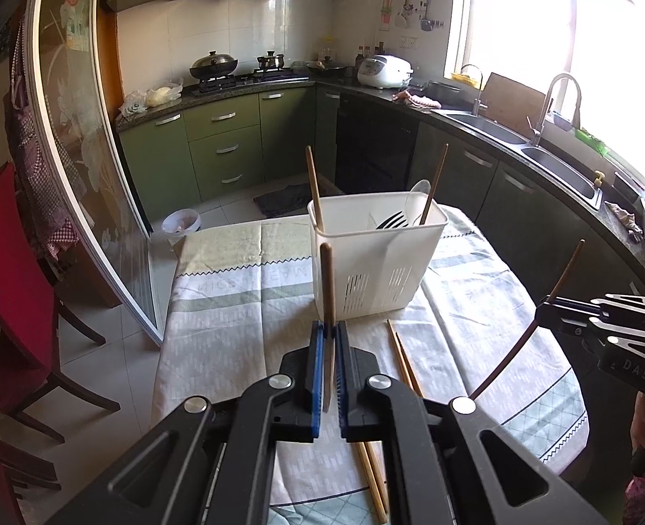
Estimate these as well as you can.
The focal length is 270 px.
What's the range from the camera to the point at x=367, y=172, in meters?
That's 1.45m.
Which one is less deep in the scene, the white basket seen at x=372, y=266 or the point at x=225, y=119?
The white basket seen at x=372, y=266 is in front.
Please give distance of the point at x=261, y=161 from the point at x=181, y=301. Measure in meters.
About 1.55m apart.
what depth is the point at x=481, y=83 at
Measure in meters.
It's 1.02m away.
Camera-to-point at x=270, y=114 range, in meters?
About 1.50m.
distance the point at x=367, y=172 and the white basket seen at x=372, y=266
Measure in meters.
I'd say 1.29m.
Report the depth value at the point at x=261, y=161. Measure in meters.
Its depth is about 1.71m.
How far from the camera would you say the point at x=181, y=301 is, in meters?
Maybe 0.37m.
